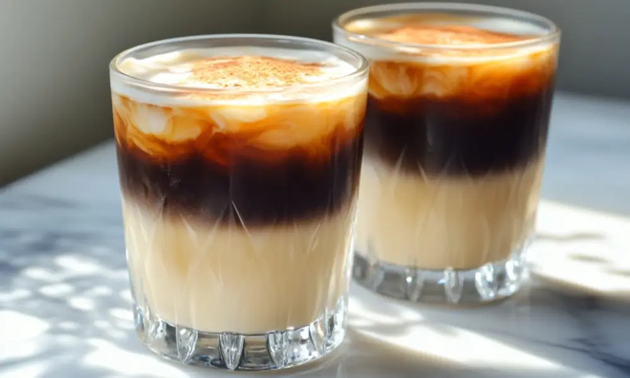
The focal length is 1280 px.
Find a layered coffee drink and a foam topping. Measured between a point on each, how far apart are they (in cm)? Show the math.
Layered coffee drink: at (239, 194), depth ≈ 38.7 cm
Foam topping: at (237, 67), depth ≈ 41.5 cm
Gap across the image ≈ 4.1 cm
Depth gap = 41.5 − 38.7 = 2.8 cm
Total distance = √(gap across the image² + depth gap²) = √(4.1² + 2.8²) = 5.0 cm
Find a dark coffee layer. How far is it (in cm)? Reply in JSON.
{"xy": [246, 186], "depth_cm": 38.7}
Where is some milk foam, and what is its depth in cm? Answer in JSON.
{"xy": [234, 84], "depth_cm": 39.4}
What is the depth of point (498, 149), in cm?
43.8
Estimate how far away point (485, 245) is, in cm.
45.4
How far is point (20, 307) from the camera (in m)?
0.448
